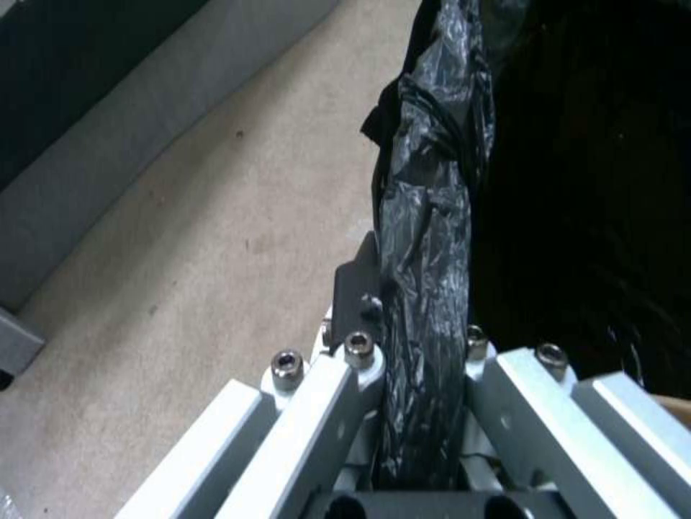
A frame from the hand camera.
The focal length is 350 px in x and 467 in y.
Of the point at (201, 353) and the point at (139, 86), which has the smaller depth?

The point at (201, 353).

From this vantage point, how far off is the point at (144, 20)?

59.9 centimetres.

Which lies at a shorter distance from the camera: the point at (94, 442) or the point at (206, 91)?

The point at (94, 442).

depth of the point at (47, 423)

47.4 centimetres.

